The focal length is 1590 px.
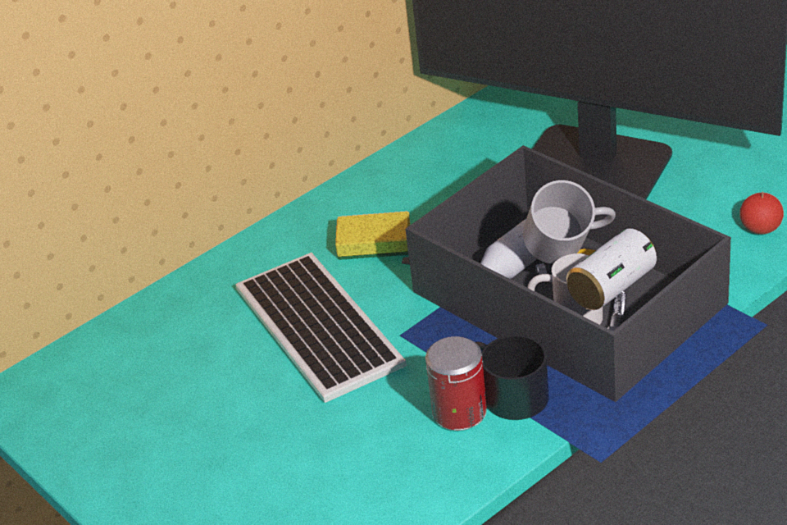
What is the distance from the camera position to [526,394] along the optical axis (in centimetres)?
211.0

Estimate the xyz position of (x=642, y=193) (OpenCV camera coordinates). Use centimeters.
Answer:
(38.9, -10.8, 248.6)

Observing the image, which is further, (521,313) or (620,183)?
(620,183)

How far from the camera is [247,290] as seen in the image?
7.849 ft

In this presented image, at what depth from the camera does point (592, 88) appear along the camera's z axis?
2473 mm

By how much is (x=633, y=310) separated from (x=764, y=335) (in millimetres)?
1253

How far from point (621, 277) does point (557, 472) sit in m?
1.121

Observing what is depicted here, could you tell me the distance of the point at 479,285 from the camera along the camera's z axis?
2232 millimetres

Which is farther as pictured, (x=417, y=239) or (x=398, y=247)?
(x=398, y=247)

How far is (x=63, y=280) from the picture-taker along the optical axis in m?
2.332

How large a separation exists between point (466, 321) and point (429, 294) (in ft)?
0.246

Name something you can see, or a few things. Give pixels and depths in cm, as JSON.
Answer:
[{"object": "sponge", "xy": [372, 235], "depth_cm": 243.8}]

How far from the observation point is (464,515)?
2.015m

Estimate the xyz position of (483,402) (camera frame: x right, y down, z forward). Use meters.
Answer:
(0.120, 0.187, 2.126)

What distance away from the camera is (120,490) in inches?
83.16

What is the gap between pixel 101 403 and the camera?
88.64 inches

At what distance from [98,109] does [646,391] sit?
33.79 inches

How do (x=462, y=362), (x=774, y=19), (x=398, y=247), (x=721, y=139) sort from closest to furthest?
(x=462, y=362) → (x=774, y=19) → (x=398, y=247) → (x=721, y=139)
